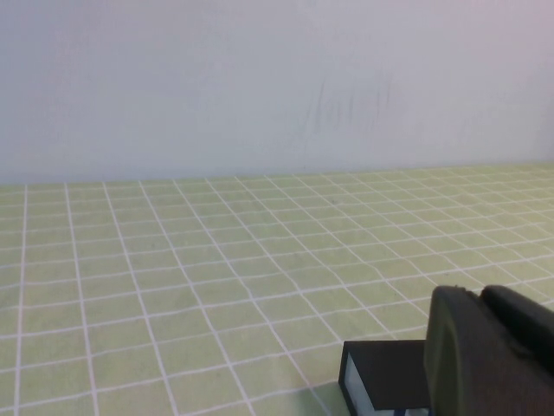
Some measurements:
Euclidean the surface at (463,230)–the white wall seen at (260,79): 14.0 inches
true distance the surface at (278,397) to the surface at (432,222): 16.6 inches
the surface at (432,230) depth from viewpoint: 27.0 inches
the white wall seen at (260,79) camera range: 30.4 inches
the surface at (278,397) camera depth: 14.5 inches
